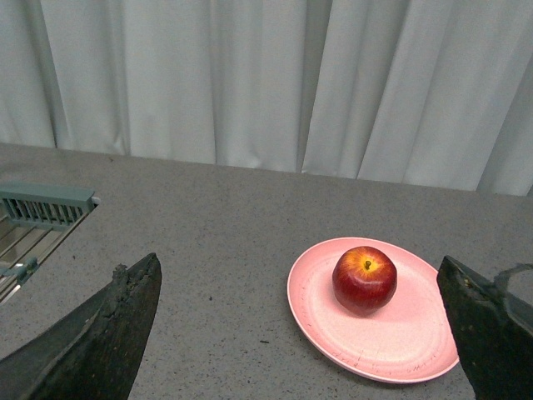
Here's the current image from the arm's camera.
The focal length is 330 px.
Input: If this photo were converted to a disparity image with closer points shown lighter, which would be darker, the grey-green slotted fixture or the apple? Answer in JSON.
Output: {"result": "the grey-green slotted fixture"}
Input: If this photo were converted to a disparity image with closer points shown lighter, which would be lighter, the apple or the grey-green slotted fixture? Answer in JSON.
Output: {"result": "the apple"}
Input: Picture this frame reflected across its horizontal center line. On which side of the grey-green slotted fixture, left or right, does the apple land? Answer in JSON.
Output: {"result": "right"}
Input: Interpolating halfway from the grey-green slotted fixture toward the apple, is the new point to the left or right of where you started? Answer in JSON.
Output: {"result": "right"}
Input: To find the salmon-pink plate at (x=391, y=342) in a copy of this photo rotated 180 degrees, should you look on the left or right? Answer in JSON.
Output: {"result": "left"}
